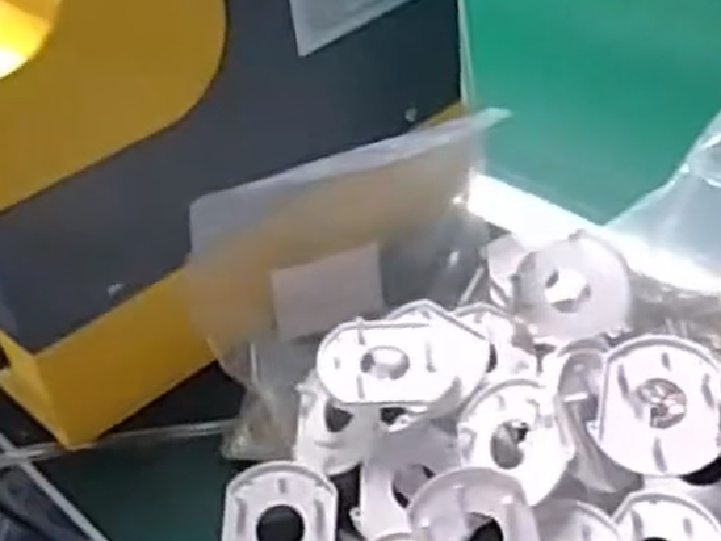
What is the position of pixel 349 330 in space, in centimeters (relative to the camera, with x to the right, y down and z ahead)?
(-0.5, 3.2, 55.4)

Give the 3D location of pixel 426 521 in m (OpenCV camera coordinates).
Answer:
(0.031, 0.118, 0.479)

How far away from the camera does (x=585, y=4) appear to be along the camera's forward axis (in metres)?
1.332

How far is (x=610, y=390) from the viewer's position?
0.512 m

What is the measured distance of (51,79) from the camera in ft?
1.610

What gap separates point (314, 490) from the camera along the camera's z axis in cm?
52.3

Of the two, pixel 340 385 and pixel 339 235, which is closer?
pixel 340 385

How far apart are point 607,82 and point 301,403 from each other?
0.920m

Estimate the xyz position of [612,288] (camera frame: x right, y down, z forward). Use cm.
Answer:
(13.9, 1.0, 57.3)

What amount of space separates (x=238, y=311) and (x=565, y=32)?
2.928ft

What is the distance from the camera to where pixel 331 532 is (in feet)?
1.693

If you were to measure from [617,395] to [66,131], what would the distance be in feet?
0.981

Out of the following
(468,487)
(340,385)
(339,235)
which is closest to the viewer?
(468,487)

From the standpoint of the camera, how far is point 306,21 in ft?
1.885

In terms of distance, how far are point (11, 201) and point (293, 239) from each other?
0.166 metres

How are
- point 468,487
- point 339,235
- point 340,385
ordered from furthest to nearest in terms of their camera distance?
point 339,235, point 340,385, point 468,487

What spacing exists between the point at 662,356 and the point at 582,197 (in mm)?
933

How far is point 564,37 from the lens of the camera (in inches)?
53.71

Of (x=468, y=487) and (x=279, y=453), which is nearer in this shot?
(x=468, y=487)

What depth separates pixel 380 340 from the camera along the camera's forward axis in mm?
548

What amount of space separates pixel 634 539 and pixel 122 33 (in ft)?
1.122

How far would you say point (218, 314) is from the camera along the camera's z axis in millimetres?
585

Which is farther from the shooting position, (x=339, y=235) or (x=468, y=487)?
(x=339, y=235)
